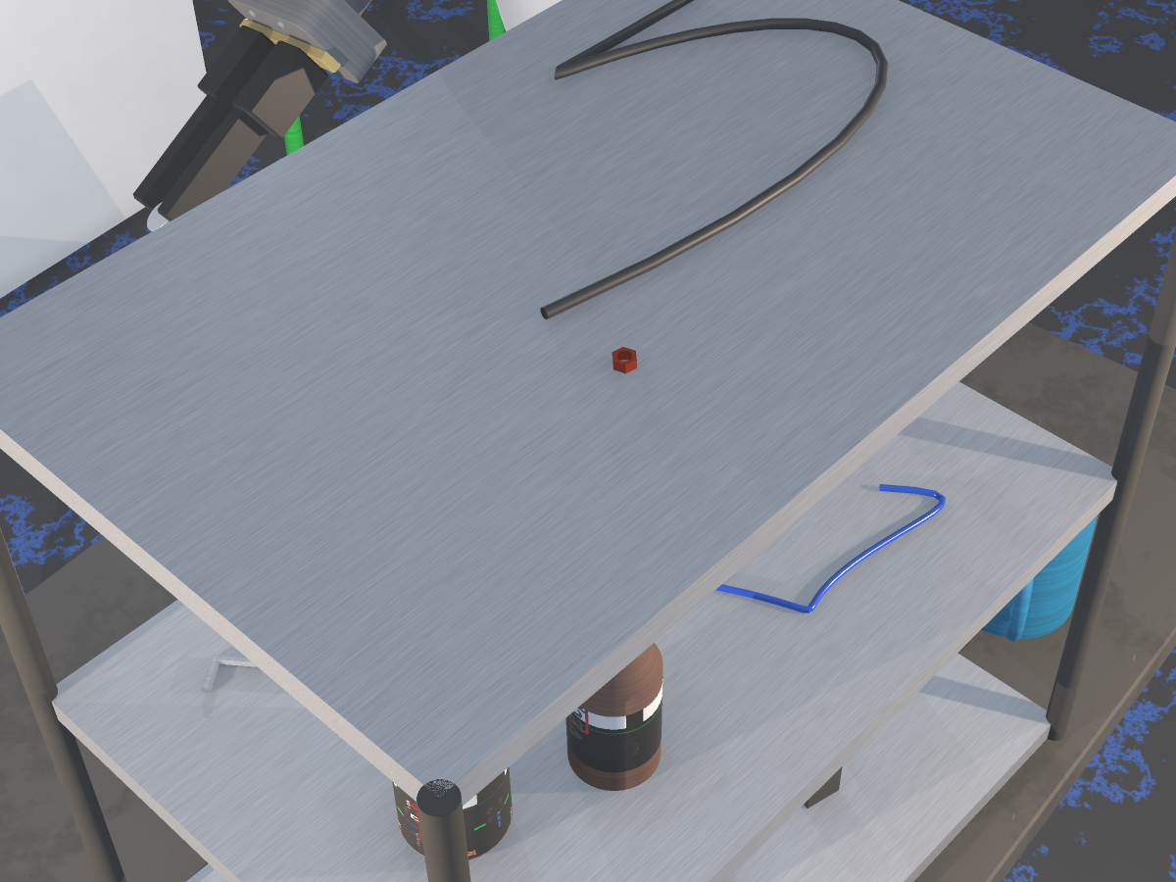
Query: Is the separation between point (797,371) and the camera under 100 centimetres? Write 1 for yes and 0 for no.
Result: 1
Query: Now determine: the nut at (624,355) or point (1048,827), which is farther from the camera?
Result: Point (1048,827)
Query: Is point (874,762) located more distant from the camera compared to point (817,480)? Write 1 for yes and 0 for no.
Result: 1
Query: What's the 3D distance point (1051,700) to the nut at (624,355)?
Result: 52.8 centimetres
Query: Point (1051,700) — depth?
Result: 114.3 centimetres
Query: Between point (161,219) and point (679,375), which is at greater depth?
Result: Point (161,219)
